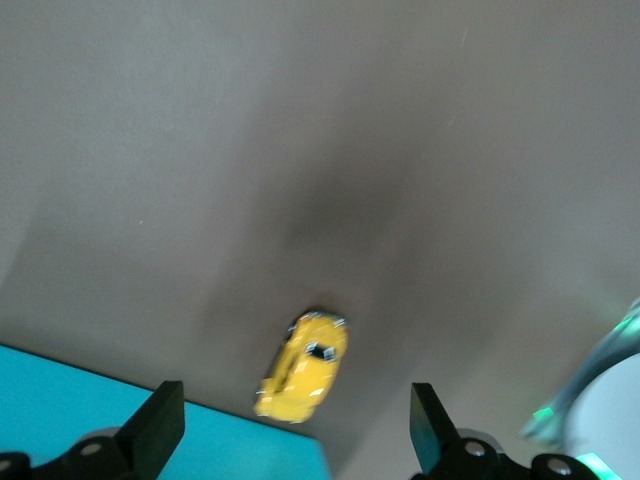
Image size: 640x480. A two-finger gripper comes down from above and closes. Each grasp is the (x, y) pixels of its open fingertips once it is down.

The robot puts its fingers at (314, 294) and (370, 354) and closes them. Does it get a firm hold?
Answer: No

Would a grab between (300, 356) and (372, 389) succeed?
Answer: No

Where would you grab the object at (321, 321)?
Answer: [[254, 362], [341, 362]]

